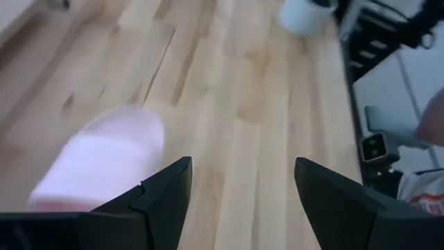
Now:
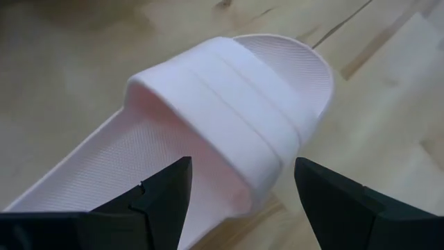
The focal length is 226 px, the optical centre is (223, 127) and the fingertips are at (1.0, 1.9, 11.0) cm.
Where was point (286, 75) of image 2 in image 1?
[133, 130]
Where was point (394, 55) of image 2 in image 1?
[199, 72]
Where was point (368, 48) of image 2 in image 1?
[181, 76]
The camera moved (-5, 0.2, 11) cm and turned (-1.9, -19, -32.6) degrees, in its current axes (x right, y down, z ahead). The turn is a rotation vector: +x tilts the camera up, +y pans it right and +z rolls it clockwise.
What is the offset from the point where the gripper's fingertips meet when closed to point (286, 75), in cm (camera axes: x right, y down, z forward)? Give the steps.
Same point in image 1: (133, 130)
Lens distortion: small
Without the rotation = (133, 130) rotated by (1.9, 19, 32.6) degrees = (222, 97)
Shift in x = 222 - 286 = -64 px
Pixels from centre = 222 - 223 = -1 px
Depth = (focal length × move right - pixels from centre × move ahead) / shift = (226 × (-5) - (-1) × 11) / (-64) = (-1130 - (-11)) / (-64) = -1119 / (-64) = 17.5 cm
Right of the camera = (x - centre x) × depth / focal length = (286 - 223) × 17.5 / 226 = 4.9 cm
Down from the camera = (y - centre y) × depth / focal length = (75 - 127) × 17.5 / 226 = -4.0 cm
From the fingertips = (right, down, depth) - fingertips = (4.9, -4.0, 17.5) - (1.0, 1.9, 11.0) = (3.9, -5.9, 6.5) cm
Would the fingertips close on that exact spot? no
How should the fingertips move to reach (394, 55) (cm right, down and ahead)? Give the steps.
Same point in image 1: (199, 72)
Lens distortion: small
Without the rotation = (199, 72) rotated by (1.9, 19, 32.6) degrees = (309, 79)
Shift in x = 309 - 394 = -85 px
Pixels from centre = 309 - 223 = 86 px
Depth = (focal length × move right - pixels from centre × move ahead) / shift = (226 × (-5) - 86 × 11) / (-85) = (-1130 - 946) / (-85) = -2076 / (-85) = 24.4 cm
Right of the camera ≈ 18.7 cm
Down from the camera ≈ -7.9 cm
From the fingertips = (right, down, depth) - fingertips = (18.7, -7.9, 24.4) - (1.0, 1.9, 11.0) = (17.7, -9.8, 13.4) cm
Would the fingertips close on that exact spot? no
